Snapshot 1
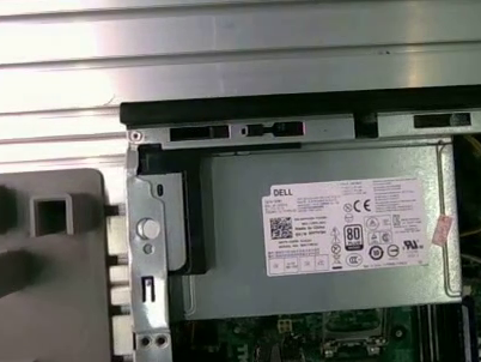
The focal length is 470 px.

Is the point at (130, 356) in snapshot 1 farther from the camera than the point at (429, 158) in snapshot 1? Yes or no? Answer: Yes
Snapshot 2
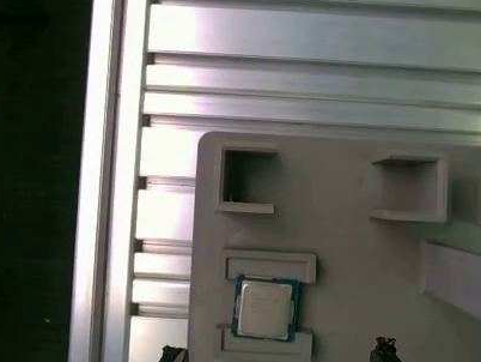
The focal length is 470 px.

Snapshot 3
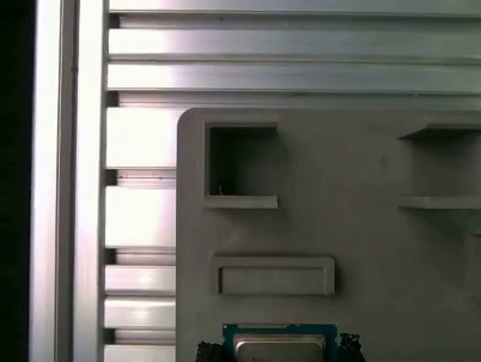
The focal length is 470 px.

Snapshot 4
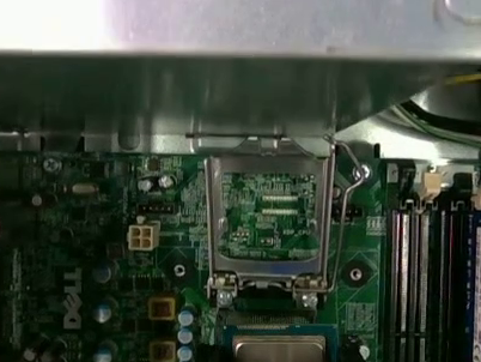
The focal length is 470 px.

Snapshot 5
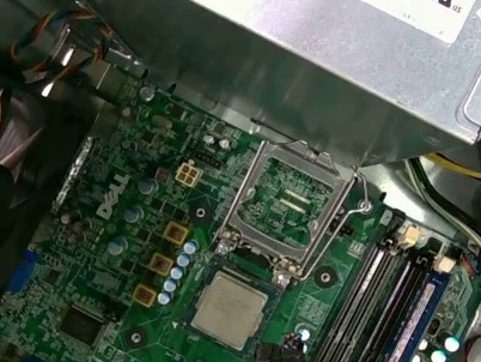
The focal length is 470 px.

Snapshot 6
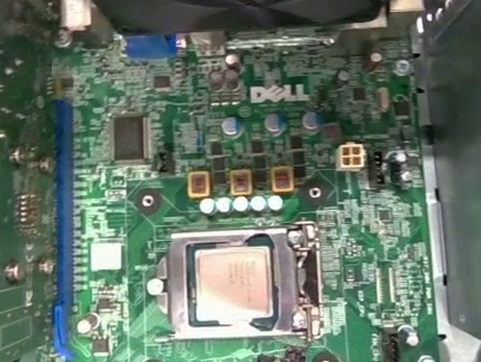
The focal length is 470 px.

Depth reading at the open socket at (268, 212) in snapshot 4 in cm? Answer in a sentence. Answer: As far as I can tell, the open socket at (268, 212) in snapshot 4 is 20.1 cm from the camera.
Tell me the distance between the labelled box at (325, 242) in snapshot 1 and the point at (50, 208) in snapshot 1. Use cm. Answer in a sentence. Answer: From the labelled box at (325, 242) in snapshot 1 to the point at (50, 208) in snapshot 1 it is 22.4 cm.
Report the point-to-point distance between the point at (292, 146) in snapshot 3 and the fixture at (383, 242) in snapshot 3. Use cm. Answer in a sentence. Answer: As the crow flies, the point at (292, 146) in snapshot 3 to the fixture at (383, 242) in snapshot 3 is 6.5 cm.
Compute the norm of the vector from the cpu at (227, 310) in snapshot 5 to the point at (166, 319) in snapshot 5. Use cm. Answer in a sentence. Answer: The real-world distance between the cpu at (227, 310) in snapshot 5 and the point at (166, 319) in snapshot 5 is approximately 3.4 cm.
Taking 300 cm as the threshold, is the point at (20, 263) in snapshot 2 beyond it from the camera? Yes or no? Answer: No
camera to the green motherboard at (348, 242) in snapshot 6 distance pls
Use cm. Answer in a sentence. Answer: Along the camera's viewing axis, the green motherboard at (348, 242) in snapshot 6 is 21.0 cm out.
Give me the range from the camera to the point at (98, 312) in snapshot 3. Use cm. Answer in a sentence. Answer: The camera sees the point at (98, 312) in snapshot 3 at a depth of 24.1 cm.
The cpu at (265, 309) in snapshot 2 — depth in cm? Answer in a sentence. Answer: Looking through the camera, the cpu at (265, 309) in snapshot 2 is about 27.8 cm away.
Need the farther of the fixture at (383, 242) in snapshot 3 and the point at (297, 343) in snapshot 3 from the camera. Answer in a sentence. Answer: Between the point at (297, 343) in snapshot 3 and the fixture at (383, 242) in snapshot 3, the one that lies farther from the camera is the fixture at (383, 242) in snapshot 3.
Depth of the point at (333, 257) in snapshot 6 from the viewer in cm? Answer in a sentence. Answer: The camera sees the point at (333, 257) in snapshot 6 at a depth of 20.9 cm.
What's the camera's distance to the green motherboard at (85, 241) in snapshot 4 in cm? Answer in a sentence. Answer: The distance between the lens and the green motherboard at (85, 241) in snapshot 4 is 20.5 cm.
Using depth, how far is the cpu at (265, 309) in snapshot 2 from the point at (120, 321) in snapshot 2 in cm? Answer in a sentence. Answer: The direct distance between the cpu at (265, 309) in snapshot 2 and the point at (120, 321) in snapshot 2 works out to 9.5 cm.
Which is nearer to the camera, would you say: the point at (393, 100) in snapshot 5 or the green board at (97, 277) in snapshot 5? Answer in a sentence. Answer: Measured from the camera, the closer of the point at (393, 100) in snapshot 5 and the green board at (97, 277) in snapshot 5 is the point at (393, 100) in snapshot 5.
